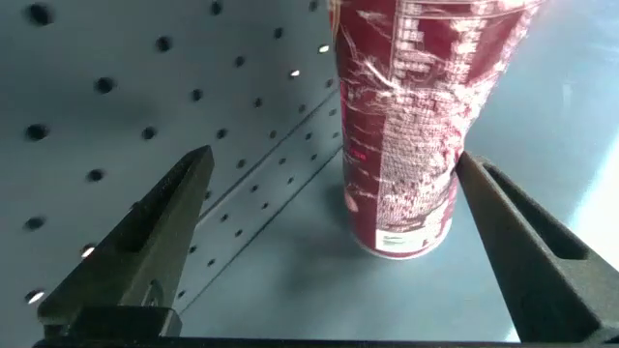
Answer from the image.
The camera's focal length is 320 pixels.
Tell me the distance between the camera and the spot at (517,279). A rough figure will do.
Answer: About 88 mm.
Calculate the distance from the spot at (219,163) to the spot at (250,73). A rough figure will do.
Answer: About 46 mm.
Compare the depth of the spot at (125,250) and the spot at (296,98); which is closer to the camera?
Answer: The spot at (125,250).
